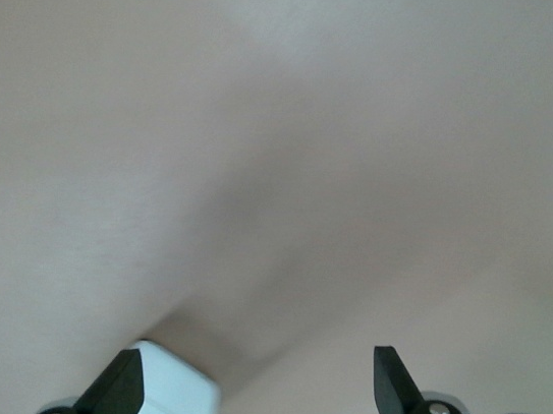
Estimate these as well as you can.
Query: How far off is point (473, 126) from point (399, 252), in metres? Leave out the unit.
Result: 0.173
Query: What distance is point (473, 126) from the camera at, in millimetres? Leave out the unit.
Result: 436
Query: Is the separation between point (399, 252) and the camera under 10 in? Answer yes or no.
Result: no
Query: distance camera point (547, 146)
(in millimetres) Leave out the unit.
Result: 441
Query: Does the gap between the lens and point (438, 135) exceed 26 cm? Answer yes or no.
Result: yes
